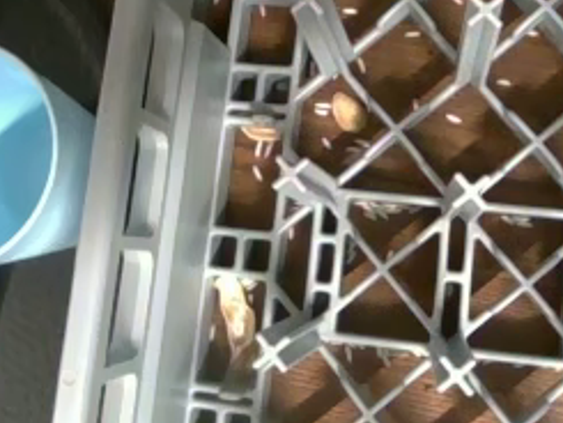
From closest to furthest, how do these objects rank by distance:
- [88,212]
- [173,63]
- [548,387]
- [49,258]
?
[88,212] < [173,63] < [548,387] < [49,258]

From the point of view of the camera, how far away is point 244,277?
0.298 meters

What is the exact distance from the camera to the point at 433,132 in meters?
0.302

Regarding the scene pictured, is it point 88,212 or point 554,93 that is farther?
point 554,93

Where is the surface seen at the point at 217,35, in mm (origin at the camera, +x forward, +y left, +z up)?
(315, 27, 75)

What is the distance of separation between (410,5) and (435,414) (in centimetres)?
16.2

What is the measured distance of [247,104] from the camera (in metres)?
0.305

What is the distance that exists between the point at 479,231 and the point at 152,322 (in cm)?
12.2

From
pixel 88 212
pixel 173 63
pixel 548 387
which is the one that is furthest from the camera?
pixel 548 387

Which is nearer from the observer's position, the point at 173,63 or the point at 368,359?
the point at 173,63

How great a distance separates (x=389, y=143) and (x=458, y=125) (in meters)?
0.034

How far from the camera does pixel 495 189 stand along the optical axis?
292mm

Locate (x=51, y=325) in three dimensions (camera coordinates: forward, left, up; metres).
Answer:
(0.326, 0.096, -0.047)

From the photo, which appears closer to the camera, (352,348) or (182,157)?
(182,157)

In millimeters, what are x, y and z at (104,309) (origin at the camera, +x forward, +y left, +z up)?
(223, 51, -28)

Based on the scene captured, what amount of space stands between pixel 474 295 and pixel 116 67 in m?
0.159

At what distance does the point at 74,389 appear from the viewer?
219mm

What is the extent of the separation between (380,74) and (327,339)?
4.31 inches

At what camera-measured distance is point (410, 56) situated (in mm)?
306

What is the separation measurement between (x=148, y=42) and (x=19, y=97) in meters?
0.082

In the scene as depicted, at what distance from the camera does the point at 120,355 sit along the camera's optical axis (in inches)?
9.67

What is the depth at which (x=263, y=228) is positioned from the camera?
0.310m

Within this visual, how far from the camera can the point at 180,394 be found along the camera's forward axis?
29.1 centimetres
